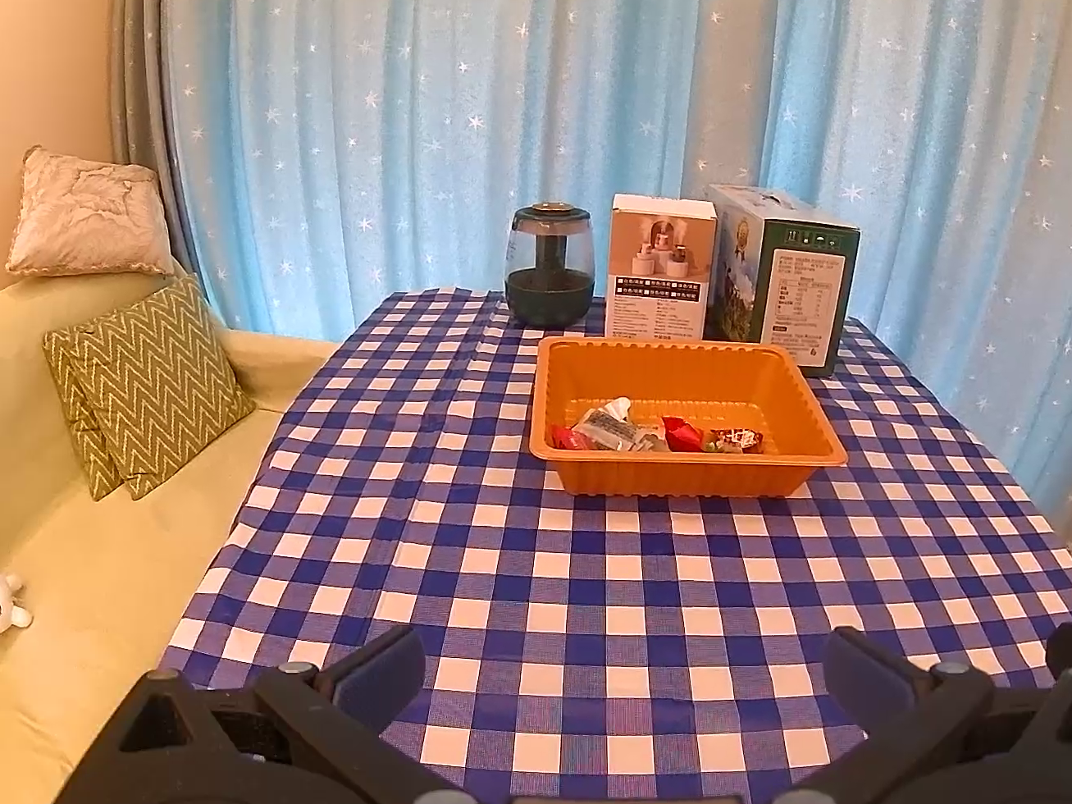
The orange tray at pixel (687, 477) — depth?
about 53.0 cm

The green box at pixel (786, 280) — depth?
about 68.8 cm

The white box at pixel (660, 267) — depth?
about 76.0 cm

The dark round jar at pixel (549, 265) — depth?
about 81.9 cm

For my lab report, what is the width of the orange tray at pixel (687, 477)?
about 27.5 cm

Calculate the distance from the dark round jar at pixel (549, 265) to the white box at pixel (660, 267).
about 16.5 cm

